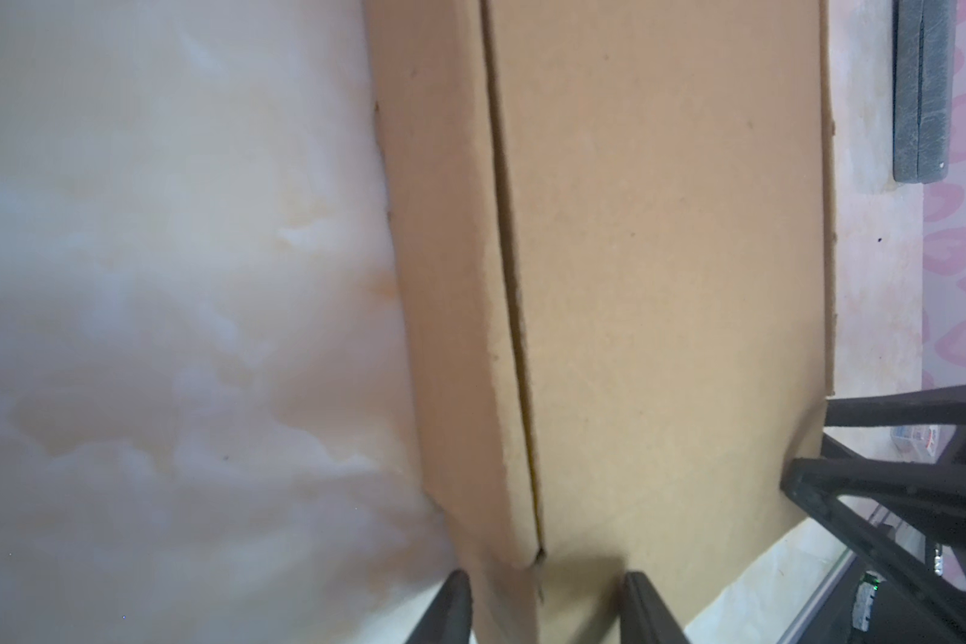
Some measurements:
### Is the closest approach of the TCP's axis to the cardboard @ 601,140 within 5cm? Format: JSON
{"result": false}

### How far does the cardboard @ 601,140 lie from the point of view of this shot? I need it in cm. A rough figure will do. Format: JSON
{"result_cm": 8}

